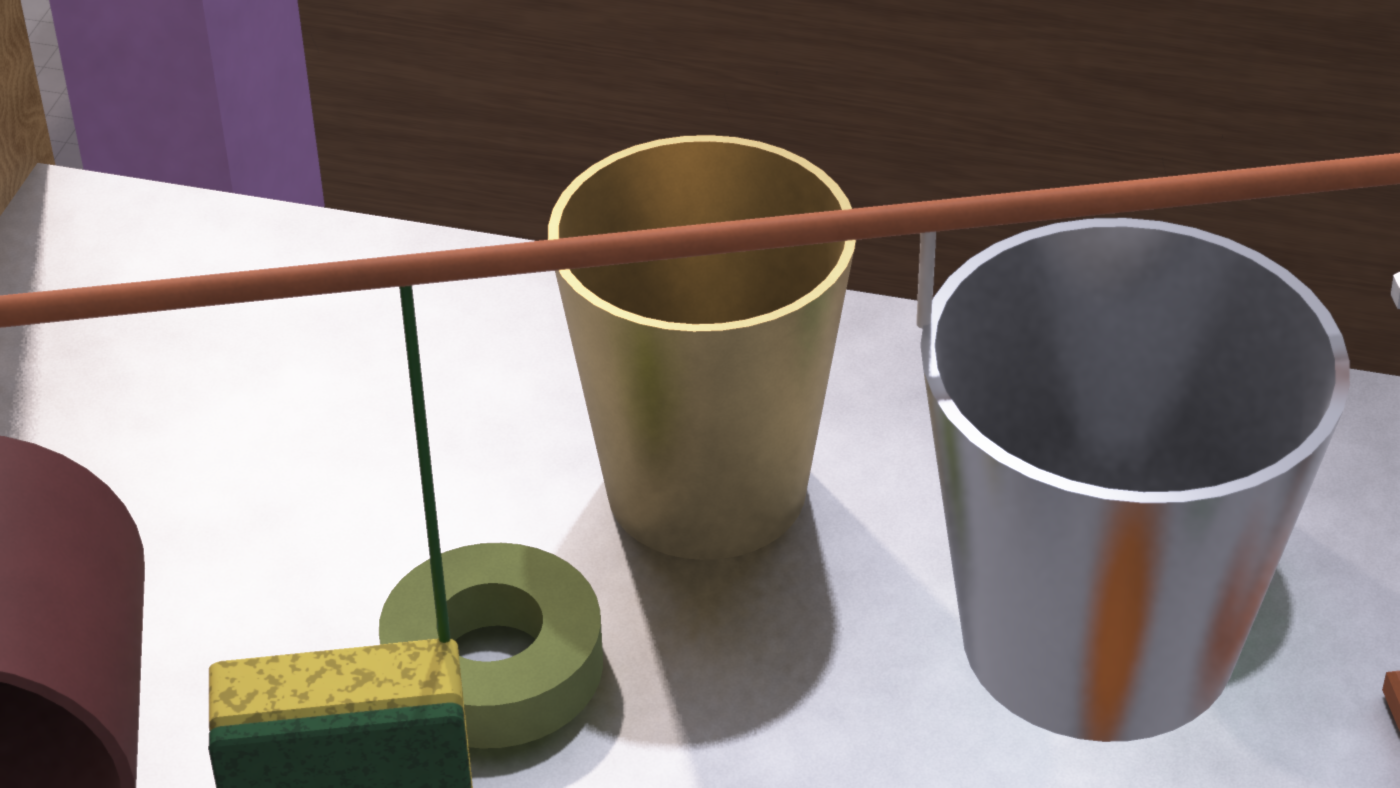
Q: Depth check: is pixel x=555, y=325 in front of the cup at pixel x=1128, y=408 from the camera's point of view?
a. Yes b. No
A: b
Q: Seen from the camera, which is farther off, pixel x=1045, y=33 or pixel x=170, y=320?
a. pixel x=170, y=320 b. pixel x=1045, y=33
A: b
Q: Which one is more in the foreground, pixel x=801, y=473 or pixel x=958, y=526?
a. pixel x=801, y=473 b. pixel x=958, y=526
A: b
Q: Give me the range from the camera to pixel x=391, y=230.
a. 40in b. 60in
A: a
